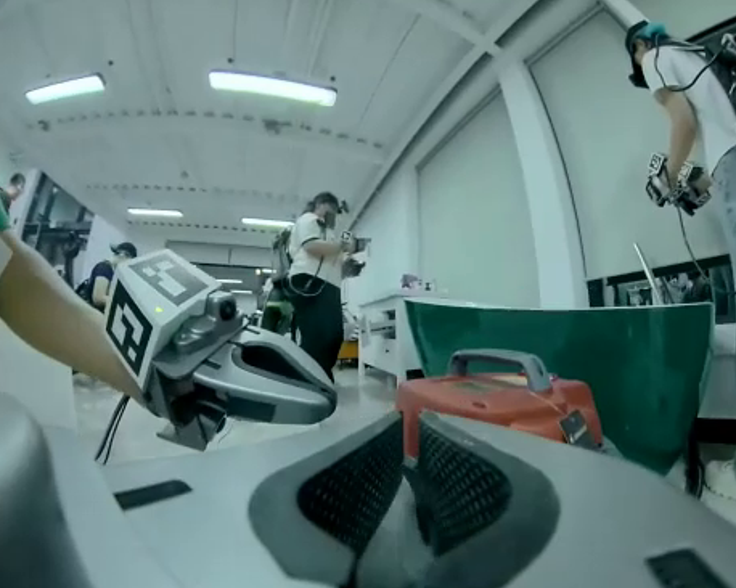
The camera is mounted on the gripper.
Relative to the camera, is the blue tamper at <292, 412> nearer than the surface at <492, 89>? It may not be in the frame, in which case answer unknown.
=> unknown
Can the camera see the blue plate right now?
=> No.
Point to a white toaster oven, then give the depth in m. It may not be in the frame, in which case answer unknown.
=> unknown
